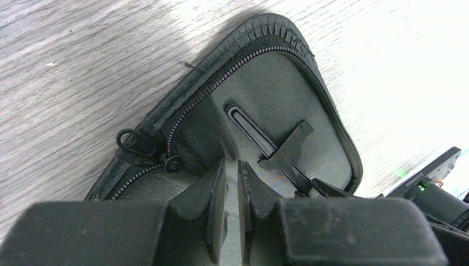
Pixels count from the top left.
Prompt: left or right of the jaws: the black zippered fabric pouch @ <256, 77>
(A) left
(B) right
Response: B

